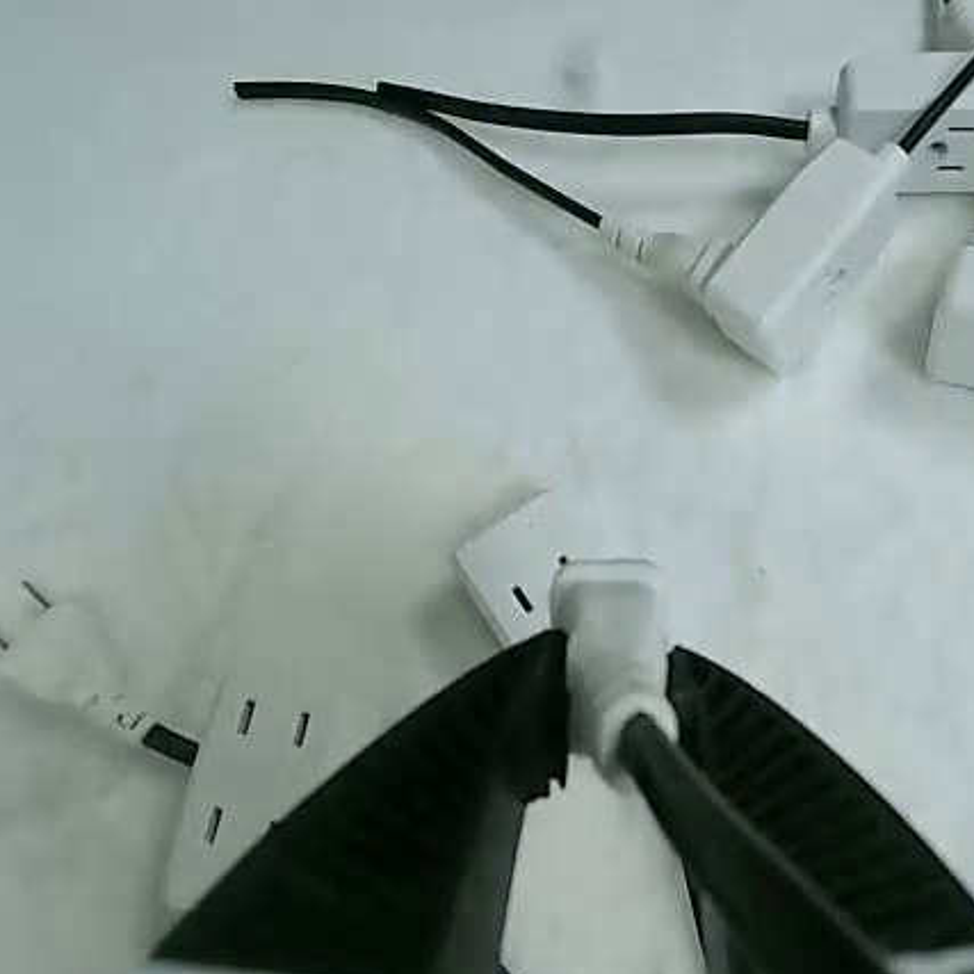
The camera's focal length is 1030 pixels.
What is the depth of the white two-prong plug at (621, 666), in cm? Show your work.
Actual size: about 1.2 cm
Edges: (569, 672), (667, 661)
Apparent size = sqrt((667 - 569)^2 + (672 - 661)^2) = 99 px
Distance = focal length * actual size / apparent size = 1030 * 1.2 / 99 = 12.5 cm
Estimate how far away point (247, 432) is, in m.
0.268
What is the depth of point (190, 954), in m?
0.079
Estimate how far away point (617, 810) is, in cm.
22.5
